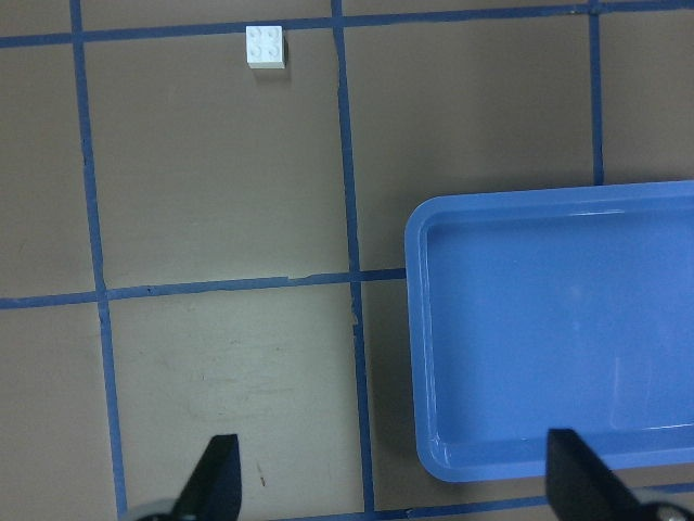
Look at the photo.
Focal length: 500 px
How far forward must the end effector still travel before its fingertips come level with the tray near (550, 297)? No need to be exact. 33 centimetres.
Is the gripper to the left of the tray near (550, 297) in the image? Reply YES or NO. YES.
